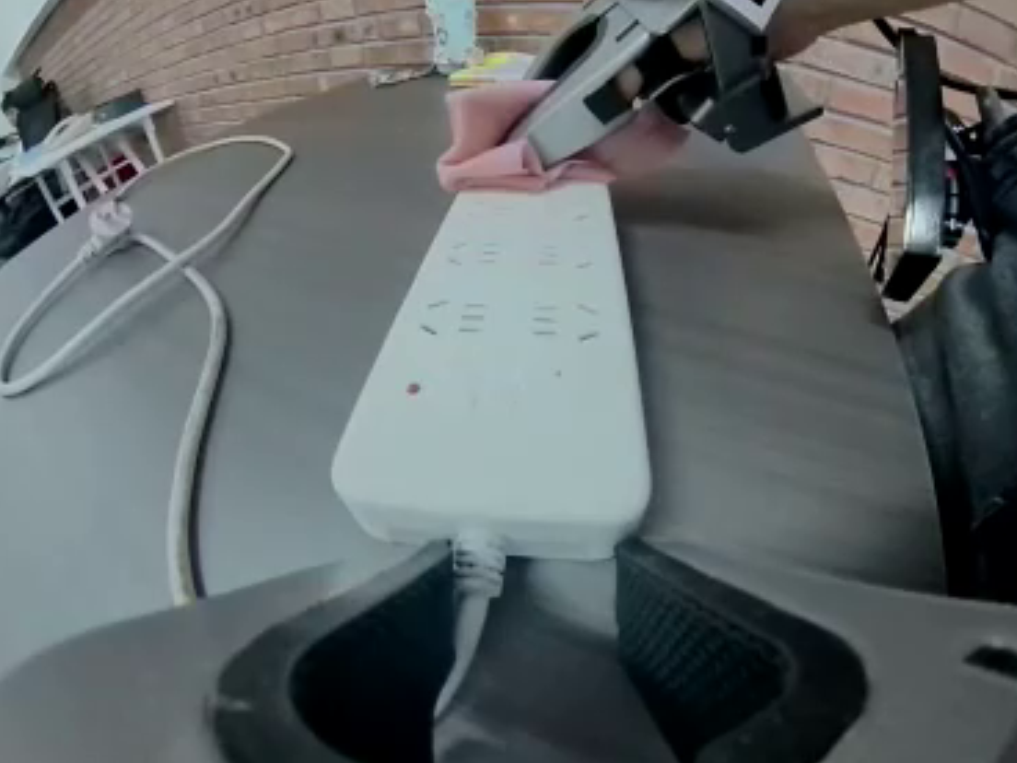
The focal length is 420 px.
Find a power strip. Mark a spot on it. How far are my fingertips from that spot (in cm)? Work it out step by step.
Where the fingertips would meet: pixel (558, 531), depth ≈ 11.0 cm
Power strip: pixel (498, 366), depth ≈ 12.8 cm
Forward = object depth - fingertip depth = 12.8 - 11.0 = 1.8 cm
Right of the fingertips ≈ -1.7 cm
Down from the fingertips ≈ -4.5 cm
Distance = sqrt(forward^2 + right^2 + down^2) = sqrt(1.8^2 + (-1.7)^2 + (-4.5)^2) = 5.1 cm
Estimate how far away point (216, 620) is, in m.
0.049
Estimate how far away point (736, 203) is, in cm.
28.0
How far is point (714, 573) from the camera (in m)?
0.070
